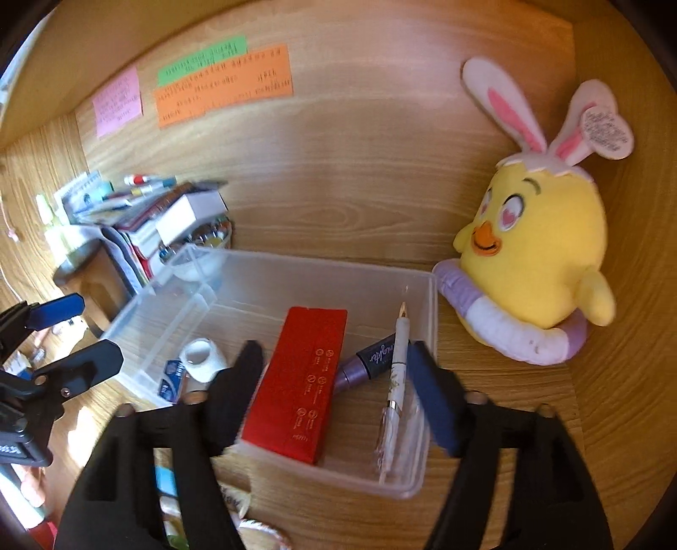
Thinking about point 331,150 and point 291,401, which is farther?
point 331,150

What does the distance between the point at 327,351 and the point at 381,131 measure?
0.223m

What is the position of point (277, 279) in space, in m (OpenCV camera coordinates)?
(-0.053, -0.002, 0.246)

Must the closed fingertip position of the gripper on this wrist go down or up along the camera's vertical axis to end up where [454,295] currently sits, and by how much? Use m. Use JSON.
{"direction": "up", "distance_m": 0.026}

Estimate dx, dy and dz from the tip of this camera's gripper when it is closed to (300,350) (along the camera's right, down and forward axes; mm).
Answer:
(-27, 18, 70)

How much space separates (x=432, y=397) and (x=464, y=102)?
0.268m

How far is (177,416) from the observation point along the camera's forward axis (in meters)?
0.062

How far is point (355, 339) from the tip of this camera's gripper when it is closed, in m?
0.117

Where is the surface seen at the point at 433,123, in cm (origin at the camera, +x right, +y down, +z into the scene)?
(10.3, -16.3, 22.0)

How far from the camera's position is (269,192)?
1.028 ft

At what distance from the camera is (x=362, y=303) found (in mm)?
233

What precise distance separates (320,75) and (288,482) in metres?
0.366

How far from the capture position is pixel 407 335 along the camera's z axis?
20.1 cm

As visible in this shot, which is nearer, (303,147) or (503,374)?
(503,374)

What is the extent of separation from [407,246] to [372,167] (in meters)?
0.110

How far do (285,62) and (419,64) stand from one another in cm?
13.9

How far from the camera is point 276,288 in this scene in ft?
0.834

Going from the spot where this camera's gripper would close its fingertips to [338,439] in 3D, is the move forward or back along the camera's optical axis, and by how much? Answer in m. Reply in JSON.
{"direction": "forward", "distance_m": 0.048}

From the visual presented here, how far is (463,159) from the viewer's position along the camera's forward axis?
23.6cm

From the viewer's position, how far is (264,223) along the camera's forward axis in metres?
0.342

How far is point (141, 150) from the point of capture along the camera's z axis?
0.292m

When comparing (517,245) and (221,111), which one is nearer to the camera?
(517,245)

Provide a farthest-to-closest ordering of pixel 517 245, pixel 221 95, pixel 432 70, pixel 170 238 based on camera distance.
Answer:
1. pixel 170 238
2. pixel 221 95
3. pixel 432 70
4. pixel 517 245

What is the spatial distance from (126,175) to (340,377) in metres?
0.470

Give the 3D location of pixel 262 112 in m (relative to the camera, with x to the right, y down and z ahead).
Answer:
(-0.082, -0.193, 0.246)

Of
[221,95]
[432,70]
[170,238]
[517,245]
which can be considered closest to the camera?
[517,245]

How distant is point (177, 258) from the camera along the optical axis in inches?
9.59
